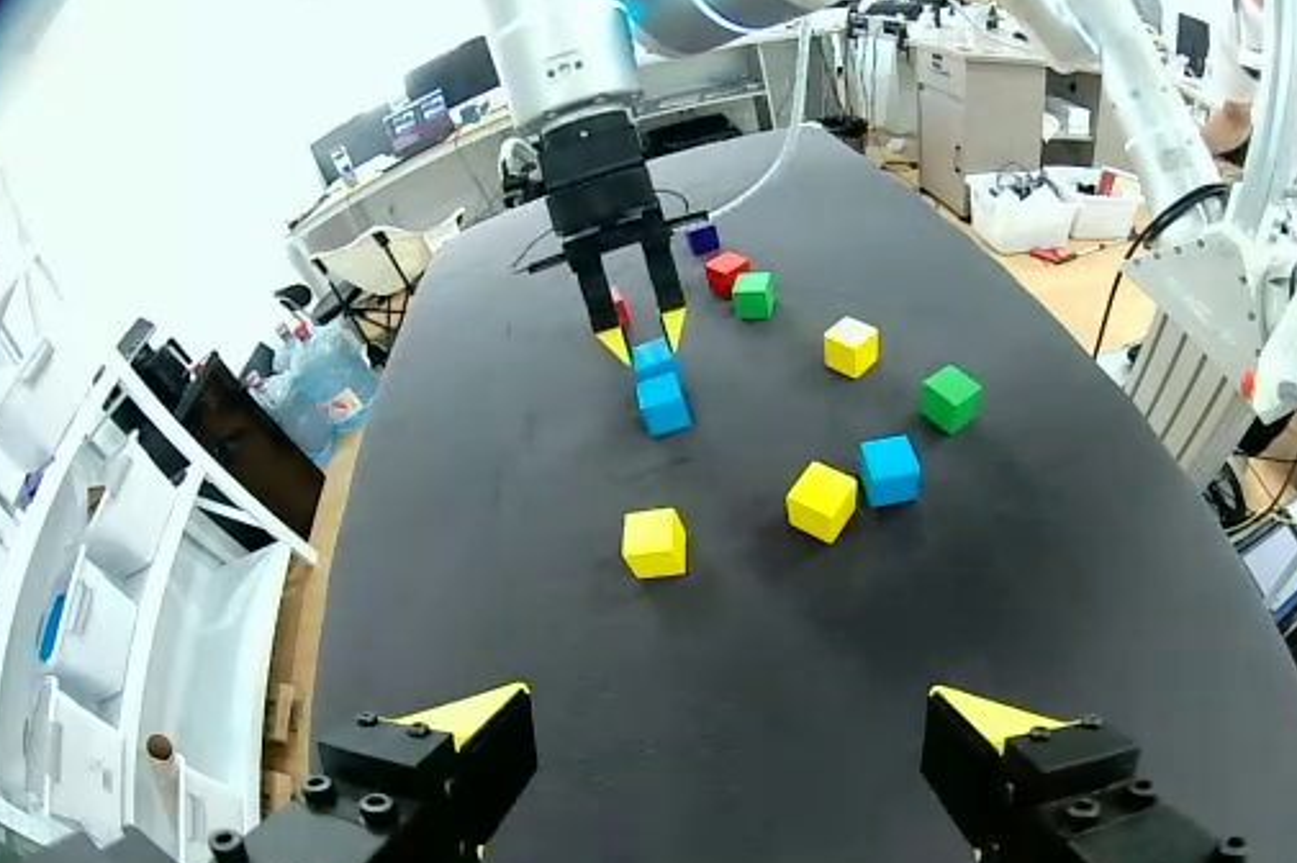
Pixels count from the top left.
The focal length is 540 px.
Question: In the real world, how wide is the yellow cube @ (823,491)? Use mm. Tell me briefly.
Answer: Somewhere near 37 millimetres.

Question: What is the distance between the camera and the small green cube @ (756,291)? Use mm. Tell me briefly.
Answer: Looks like 435 millimetres.

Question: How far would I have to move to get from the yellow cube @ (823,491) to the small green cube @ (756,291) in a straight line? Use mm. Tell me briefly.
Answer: approx 216 millimetres

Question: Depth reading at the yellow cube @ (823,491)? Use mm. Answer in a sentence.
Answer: The yellow cube @ (823,491) sits about 306 millimetres away.

